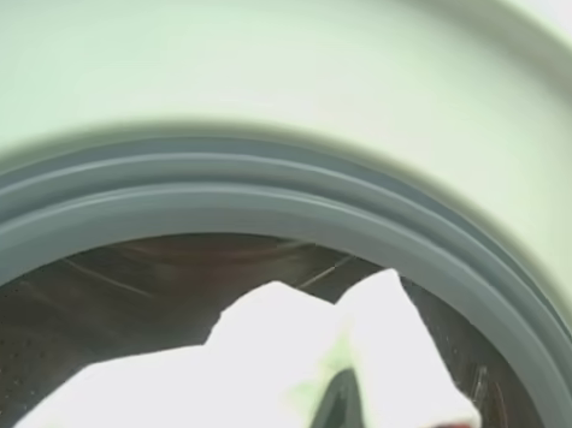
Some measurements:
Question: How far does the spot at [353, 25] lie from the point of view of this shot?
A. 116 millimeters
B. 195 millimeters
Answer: B. 195 millimeters

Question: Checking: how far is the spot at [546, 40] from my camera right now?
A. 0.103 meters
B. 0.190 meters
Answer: B. 0.190 meters

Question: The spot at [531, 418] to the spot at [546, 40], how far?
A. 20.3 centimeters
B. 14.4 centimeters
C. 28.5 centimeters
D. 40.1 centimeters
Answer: B. 14.4 centimeters

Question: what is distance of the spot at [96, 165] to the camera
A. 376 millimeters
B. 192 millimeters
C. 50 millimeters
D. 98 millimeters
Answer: B. 192 millimeters

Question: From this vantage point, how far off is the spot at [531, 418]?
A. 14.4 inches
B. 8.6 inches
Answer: B. 8.6 inches

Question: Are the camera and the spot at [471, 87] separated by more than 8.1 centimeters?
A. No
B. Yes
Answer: B. Yes

